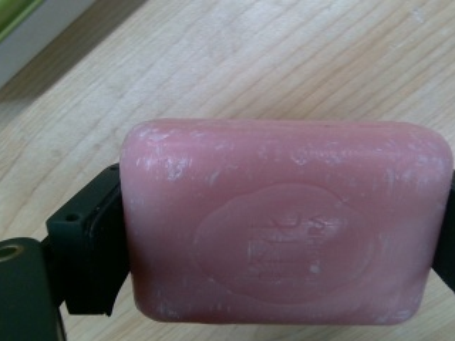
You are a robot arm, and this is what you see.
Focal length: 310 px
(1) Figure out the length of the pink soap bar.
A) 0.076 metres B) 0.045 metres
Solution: A) 0.076 metres
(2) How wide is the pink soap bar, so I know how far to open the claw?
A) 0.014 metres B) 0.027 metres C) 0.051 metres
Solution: C) 0.051 metres
